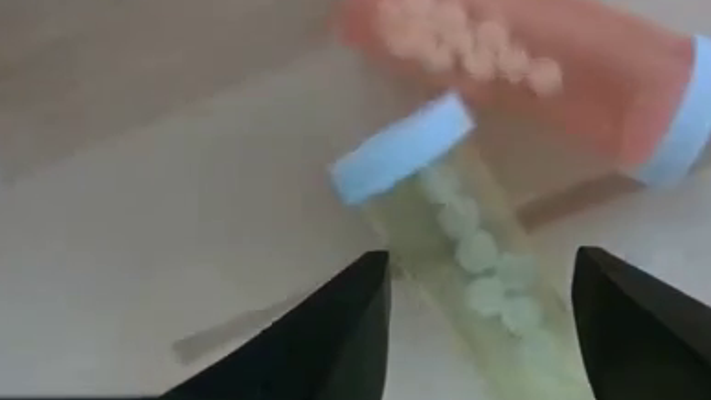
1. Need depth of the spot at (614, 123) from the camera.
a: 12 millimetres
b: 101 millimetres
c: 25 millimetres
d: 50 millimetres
b
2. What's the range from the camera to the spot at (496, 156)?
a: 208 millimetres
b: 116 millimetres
b
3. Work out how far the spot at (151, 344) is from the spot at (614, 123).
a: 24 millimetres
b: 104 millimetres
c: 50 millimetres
b
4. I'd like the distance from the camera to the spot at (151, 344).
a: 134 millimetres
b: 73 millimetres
a
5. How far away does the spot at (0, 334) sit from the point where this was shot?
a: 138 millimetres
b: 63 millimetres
a
